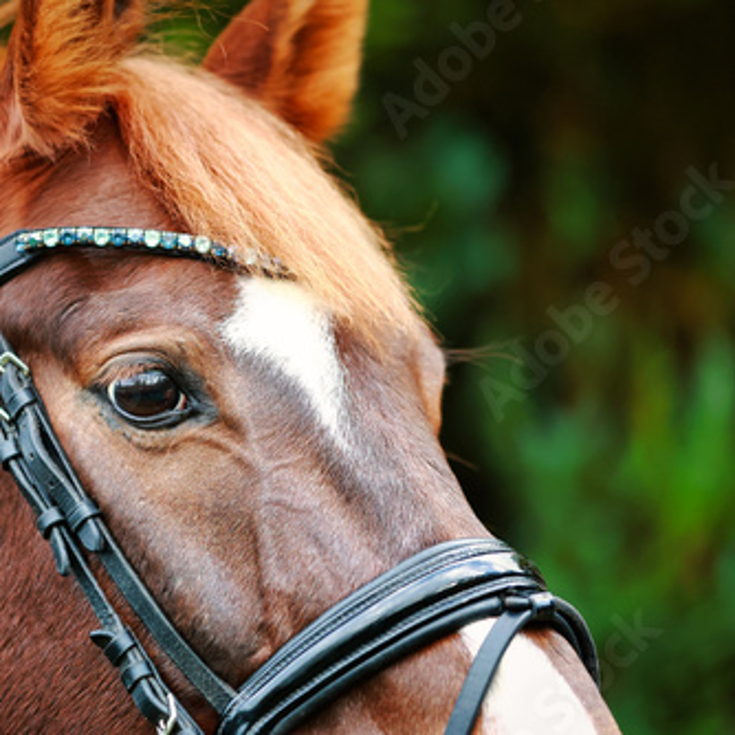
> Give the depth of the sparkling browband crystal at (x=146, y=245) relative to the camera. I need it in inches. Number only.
29.6
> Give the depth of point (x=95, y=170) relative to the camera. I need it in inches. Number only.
31.4
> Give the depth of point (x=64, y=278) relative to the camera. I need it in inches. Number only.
30.0
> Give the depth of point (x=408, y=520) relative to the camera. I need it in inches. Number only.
27.1
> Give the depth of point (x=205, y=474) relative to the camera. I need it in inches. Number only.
28.0
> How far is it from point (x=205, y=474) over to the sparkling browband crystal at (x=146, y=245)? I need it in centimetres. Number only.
12.6
